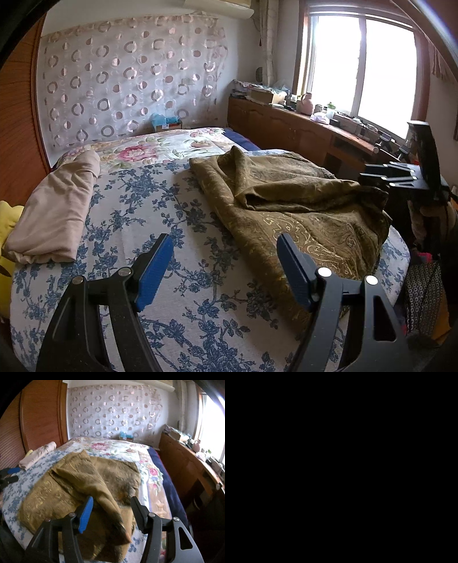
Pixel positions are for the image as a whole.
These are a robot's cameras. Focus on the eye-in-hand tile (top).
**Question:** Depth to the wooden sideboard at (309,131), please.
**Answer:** 1.349 metres.

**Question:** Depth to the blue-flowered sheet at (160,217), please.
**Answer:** 0.227 metres.

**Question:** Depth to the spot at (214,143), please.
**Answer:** 1.209 metres.

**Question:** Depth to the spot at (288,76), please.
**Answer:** 1.727 metres.

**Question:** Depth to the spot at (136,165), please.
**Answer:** 0.856 metres.

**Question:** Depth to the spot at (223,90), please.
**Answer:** 2.011 metres.

